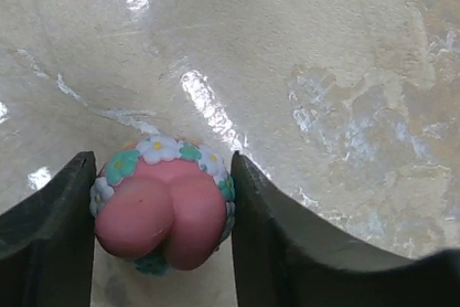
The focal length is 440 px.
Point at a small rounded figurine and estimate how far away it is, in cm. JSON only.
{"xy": [163, 207], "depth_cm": 10.5}
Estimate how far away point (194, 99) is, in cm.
17.4
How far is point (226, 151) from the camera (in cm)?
17.5
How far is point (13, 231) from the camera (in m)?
0.08
